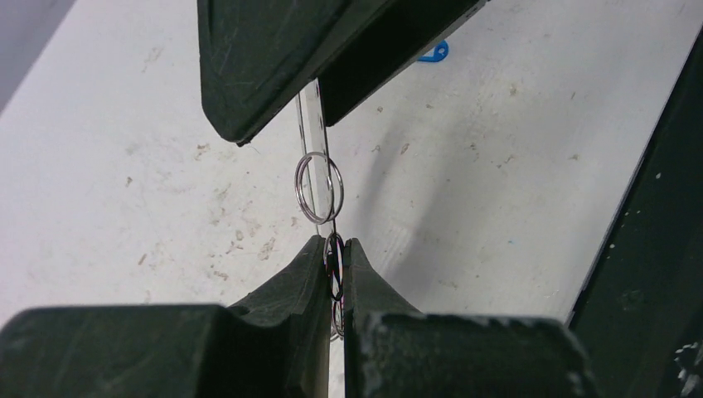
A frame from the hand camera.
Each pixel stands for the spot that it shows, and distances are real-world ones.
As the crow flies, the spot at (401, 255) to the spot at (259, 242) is thirteen centimetres.
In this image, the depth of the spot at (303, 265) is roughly eleven centimetres.
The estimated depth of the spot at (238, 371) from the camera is four centimetres.
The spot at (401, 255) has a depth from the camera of twenty-eight centimetres.
